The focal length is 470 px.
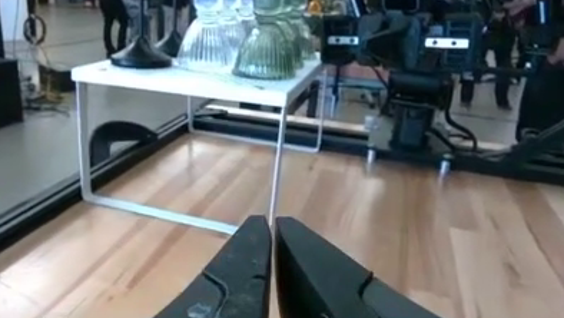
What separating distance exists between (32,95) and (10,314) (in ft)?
13.93

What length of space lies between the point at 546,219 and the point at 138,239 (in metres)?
0.49

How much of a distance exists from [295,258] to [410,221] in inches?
19.75

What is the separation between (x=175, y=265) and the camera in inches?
16.63

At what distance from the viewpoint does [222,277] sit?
0.07 metres

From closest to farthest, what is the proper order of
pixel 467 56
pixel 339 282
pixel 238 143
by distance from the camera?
pixel 339 282
pixel 467 56
pixel 238 143

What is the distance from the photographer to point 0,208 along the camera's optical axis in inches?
86.88

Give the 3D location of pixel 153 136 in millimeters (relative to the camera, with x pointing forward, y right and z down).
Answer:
(688, -195, -34)

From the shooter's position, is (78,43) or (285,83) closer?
(285,83)

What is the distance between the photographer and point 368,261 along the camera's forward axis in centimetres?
46.8

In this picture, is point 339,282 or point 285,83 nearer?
point 339,282

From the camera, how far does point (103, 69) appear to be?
1.591ft

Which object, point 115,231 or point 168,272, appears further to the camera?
point 115,231

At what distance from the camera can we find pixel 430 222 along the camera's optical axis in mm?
561

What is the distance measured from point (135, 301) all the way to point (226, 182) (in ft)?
0.86

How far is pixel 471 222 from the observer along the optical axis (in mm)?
572

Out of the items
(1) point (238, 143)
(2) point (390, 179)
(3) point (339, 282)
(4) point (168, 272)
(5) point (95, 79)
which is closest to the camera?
(3) point (339, 282)

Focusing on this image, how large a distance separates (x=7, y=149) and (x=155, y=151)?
2778 mm

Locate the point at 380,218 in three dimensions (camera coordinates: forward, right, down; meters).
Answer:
(0.560, 0.113, 0.070)

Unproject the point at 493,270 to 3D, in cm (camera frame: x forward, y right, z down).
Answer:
(47.6, 20.5, 10.9)

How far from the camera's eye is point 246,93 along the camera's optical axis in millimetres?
437

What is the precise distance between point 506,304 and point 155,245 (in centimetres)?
32.4

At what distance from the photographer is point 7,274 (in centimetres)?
37.8
